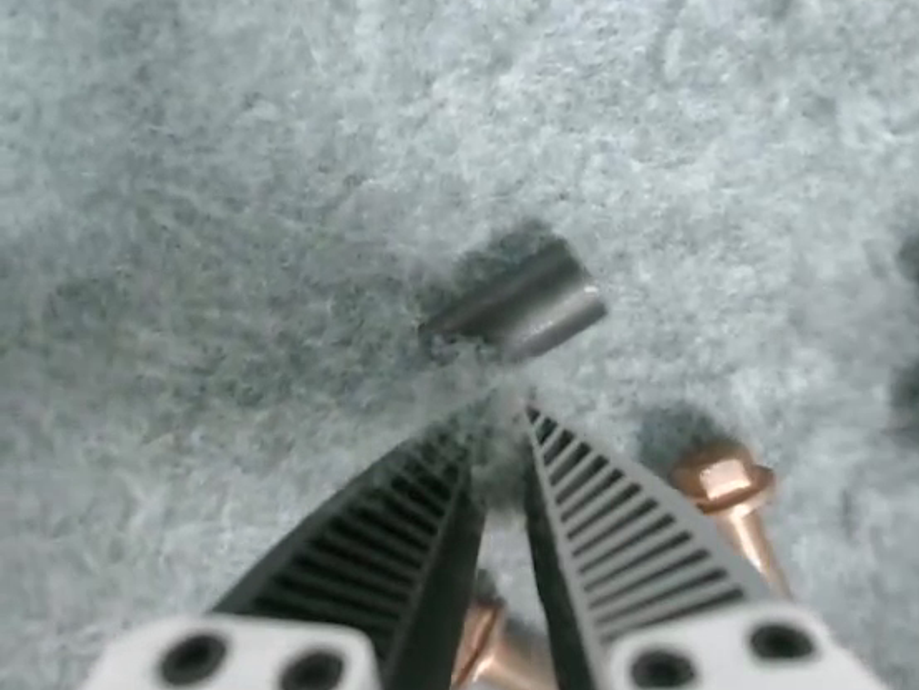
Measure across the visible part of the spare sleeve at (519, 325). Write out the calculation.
True size ≈ 1.7 cm
Endpoints: (491, 278), (536, 353)
Size in the image = sqrt((536 - 491)^2 + (353 - 278)^2) = 87 px
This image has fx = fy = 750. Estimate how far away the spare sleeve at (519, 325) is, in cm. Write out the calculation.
Depth = focal length * true size / size in the image = 750 * 1.7 / 87 = 14.7 cm
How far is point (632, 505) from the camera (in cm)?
10.1
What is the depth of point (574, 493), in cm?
10.9
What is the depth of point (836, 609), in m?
0.15
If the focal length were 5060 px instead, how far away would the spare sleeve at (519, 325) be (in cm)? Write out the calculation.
Depth = focal length * true size / size in the image = 5060 * 1.7 / 87 = 98.9 cm
